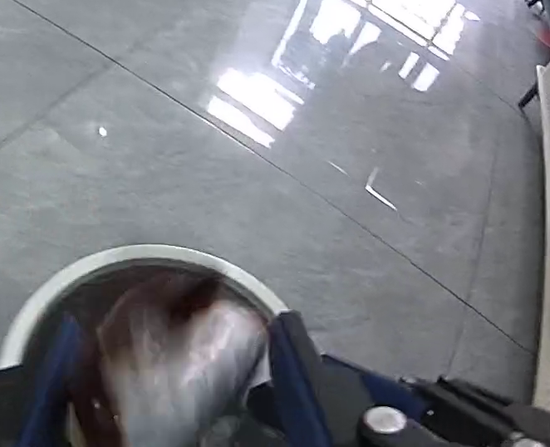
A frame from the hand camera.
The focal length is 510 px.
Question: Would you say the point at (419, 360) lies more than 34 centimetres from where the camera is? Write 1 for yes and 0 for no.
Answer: 1

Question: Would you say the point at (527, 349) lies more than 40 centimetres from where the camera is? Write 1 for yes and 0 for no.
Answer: 1

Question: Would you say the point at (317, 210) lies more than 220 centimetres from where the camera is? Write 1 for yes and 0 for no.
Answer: 0

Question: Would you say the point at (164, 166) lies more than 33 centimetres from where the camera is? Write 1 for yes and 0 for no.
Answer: 1

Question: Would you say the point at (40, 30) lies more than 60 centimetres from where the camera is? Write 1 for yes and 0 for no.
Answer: 1

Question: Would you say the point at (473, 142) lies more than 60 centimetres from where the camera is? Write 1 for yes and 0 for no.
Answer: 1

